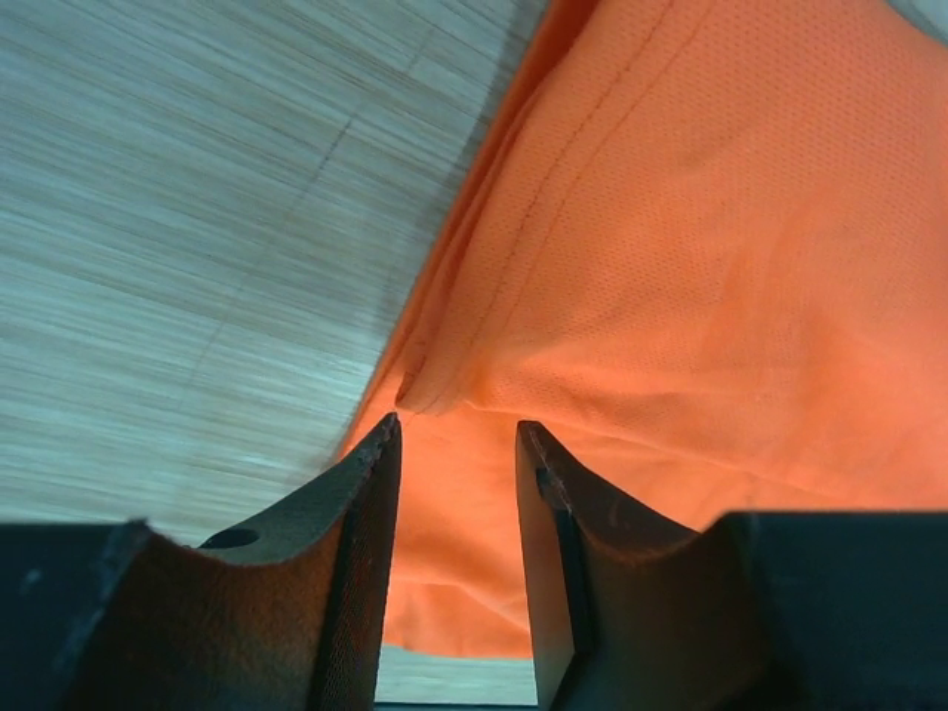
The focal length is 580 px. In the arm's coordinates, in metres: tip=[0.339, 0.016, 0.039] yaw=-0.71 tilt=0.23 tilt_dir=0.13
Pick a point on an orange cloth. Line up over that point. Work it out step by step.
Orange cloth: pixel (686, 270)
Spot straight below the gripper: (452, 381)
Gap right in the image ≈ 0.064 m
Gap up in the image ≈ 0.028 m
Image right, in the arm's axes = (cos(yaw), sin(yaw)) = (cos(-0.71), sin(-0.71)) = (0.758, -0.652)
Image up, in the arm's axes = (-sin(yaw), cos(yaw)) = (0.652, 0.758)
Move = gap right × image right + gap up × image up = 0.064 × (0.758, -0.652) + 0.028 × (0.652, 0.758) = (0.067, -0.021) m
New position = tip + move = (0.339, 0.016) + (0.067, -0.021) = (0.406, -0.005) m
Length of the move = √(0.067² + (-0.021)²) = 0.070 m
Lined up before the move (within 0.02 m)? 0.070 ≥ 0.02, so no
